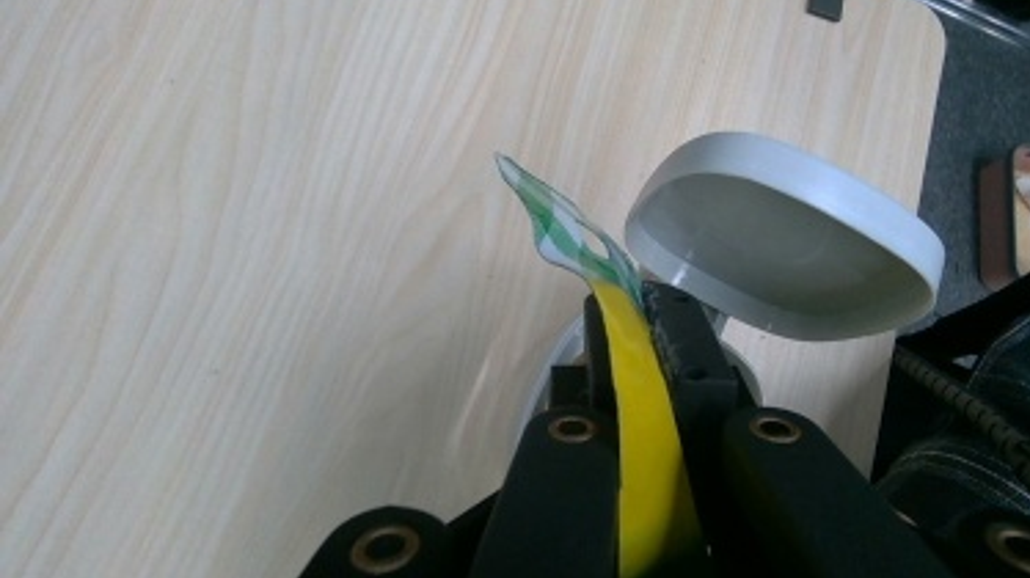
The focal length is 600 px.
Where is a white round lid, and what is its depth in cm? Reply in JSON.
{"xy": [761, 229], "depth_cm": 16.1}
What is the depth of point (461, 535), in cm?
6.3
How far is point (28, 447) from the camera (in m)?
0.246
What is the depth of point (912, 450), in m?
0.271
